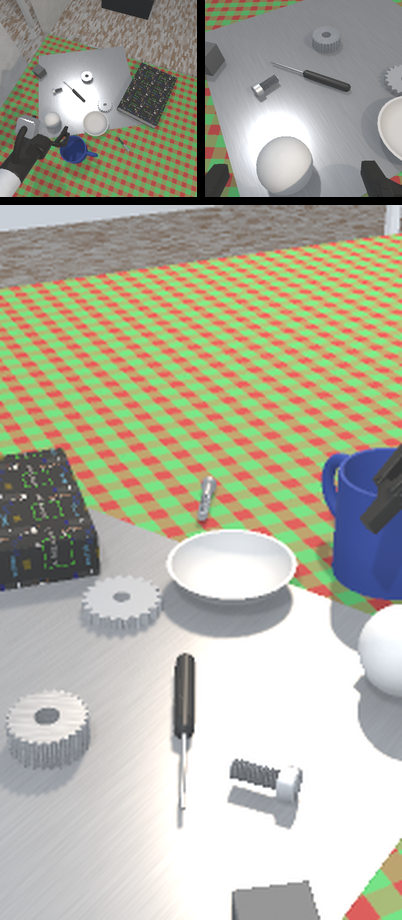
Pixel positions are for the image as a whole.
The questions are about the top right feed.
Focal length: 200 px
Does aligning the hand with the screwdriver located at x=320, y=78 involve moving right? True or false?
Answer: true
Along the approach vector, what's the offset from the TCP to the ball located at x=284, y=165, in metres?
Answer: About 0.019 metres, forward only.
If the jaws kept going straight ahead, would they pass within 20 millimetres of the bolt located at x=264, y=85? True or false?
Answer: false
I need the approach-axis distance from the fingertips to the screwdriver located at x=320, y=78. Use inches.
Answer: 5.8 inches ahead.
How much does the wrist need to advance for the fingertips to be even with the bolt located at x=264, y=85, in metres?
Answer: About 0.141 metres.
